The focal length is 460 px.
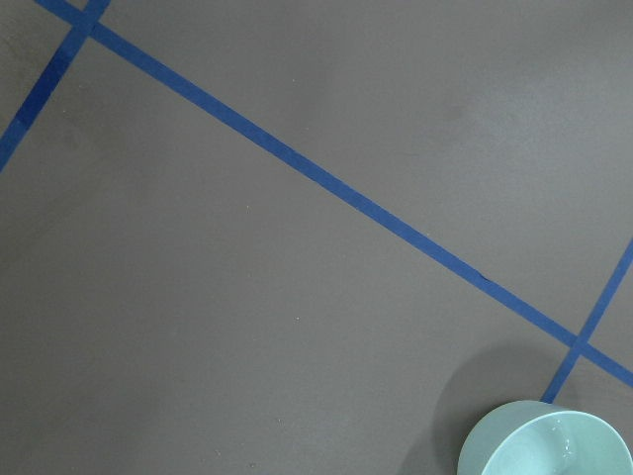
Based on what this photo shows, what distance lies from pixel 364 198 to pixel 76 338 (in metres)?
0.201

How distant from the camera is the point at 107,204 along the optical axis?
280mm

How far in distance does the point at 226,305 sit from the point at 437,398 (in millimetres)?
162

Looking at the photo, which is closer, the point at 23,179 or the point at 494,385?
the point at 23,179

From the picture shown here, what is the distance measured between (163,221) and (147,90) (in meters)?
0.080

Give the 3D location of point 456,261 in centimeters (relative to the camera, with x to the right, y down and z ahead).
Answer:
(9.7, 1.5, 32.0)

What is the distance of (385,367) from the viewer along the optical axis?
1.038ft

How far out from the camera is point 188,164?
286 mm

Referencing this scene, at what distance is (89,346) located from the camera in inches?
11.14

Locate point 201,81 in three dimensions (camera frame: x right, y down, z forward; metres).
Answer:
(-0.071, -0.098, 0.284)

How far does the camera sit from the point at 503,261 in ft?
1.068

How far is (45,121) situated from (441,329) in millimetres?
285

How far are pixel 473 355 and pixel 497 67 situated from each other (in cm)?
20.1

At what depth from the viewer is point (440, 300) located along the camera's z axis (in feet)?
1.049

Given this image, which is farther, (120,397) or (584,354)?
(584,354)

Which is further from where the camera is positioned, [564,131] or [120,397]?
[564,131]

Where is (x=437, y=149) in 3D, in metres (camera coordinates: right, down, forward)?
(0.082, -0.061, 0.312)

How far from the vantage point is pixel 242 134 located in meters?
0.290

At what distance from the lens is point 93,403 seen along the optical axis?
11.24 inches

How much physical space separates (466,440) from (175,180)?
26.6cm

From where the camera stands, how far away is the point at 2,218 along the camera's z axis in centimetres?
27.1
